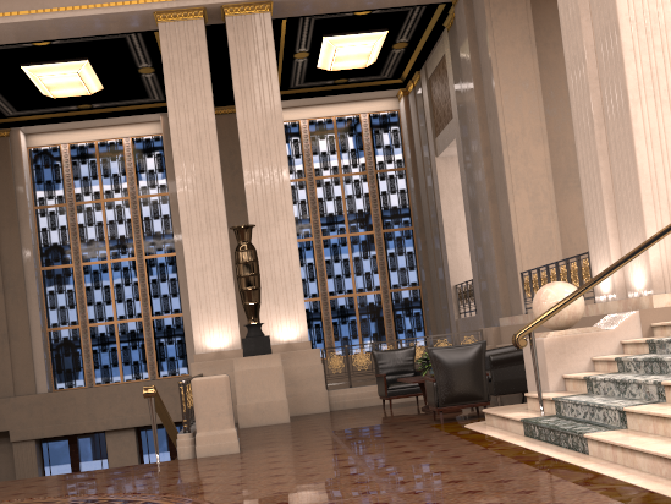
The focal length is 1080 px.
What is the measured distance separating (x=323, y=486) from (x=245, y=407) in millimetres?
7199

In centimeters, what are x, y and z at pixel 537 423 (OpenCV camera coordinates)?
(165, 140, 874)

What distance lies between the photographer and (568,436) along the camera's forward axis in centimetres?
795

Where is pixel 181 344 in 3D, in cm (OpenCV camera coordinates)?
(-337, 202, 2347)

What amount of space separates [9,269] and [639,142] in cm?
1587

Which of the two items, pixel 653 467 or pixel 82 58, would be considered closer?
pixel 653 467

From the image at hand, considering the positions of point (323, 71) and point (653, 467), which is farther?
point (323, 71)

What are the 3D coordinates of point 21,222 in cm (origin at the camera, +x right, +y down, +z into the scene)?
(-668, -63, 2290)

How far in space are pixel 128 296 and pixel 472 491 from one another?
58.6 ft

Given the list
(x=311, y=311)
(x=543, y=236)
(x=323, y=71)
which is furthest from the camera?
(x=311, y=311)

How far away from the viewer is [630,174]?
10523 millimetres

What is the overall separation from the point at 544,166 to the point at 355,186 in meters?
8.40

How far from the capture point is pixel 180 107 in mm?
16545

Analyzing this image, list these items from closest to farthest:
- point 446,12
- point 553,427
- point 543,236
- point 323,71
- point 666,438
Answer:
point 666,438 → point 553,427 → point 543,236 → point 446,12 → point 323,71

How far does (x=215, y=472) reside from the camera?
9.22 meters

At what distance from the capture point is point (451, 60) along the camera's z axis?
1906 cm

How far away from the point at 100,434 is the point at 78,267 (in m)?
3.67

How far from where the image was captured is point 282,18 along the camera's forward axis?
17737 millimetres

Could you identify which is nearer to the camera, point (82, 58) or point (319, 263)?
point (82, 58)

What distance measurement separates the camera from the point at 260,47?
16.7 metres

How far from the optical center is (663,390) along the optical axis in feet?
25.0

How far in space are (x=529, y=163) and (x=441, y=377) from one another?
18.4 feet

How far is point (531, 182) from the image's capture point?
16.1 metres
